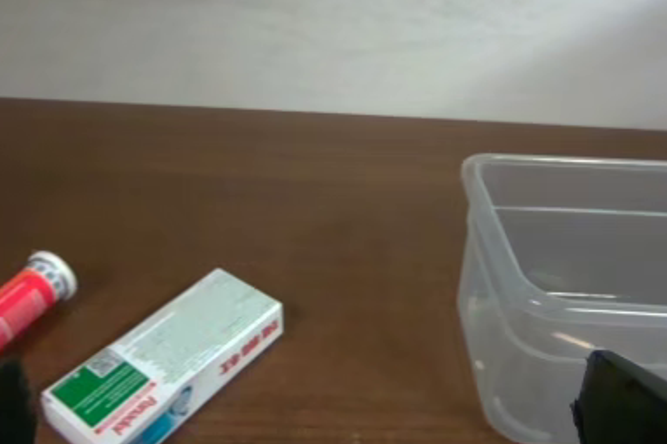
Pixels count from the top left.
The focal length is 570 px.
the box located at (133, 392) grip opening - 5.2 cm
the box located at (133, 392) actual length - 12.2 cm
